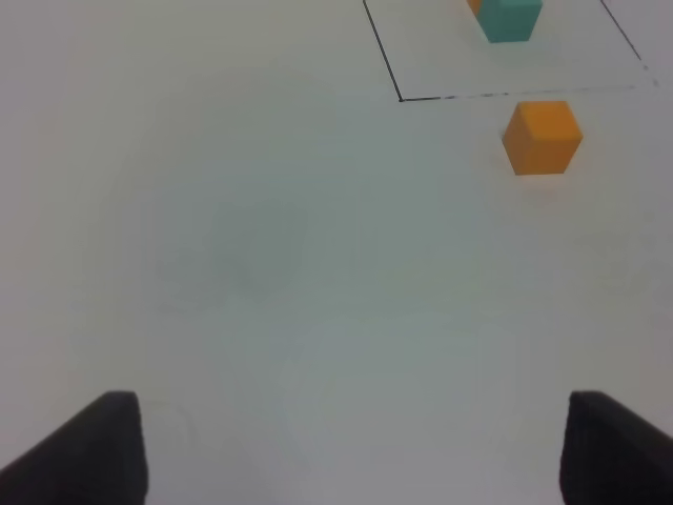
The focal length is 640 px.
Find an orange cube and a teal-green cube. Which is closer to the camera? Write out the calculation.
Orange cube: at (543, 136), depth ≈ 46.6 cm
Teal-green cube: at (506, 20), depth ≈ 57.5 cm
Compare the depths: 46.6 < 57.5
Closer to the camera: orange cube
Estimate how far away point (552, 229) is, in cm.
46.3
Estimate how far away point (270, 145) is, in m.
0.486
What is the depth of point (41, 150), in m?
0.460
